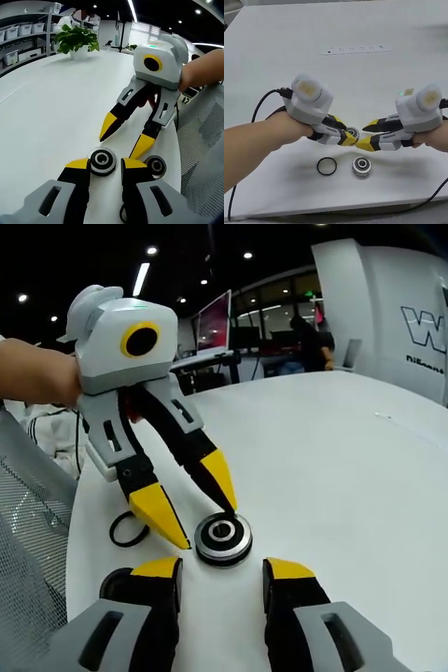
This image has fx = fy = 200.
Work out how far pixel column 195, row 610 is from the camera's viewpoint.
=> ~0.096 m
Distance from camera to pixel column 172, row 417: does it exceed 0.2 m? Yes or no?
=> no
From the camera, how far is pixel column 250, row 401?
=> ~0.459 m
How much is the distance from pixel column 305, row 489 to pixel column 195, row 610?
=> ~0.150 m
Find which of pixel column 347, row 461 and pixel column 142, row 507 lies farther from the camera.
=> pixel column 347, row 461
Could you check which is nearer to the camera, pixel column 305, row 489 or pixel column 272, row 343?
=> pixel column 305, row 489
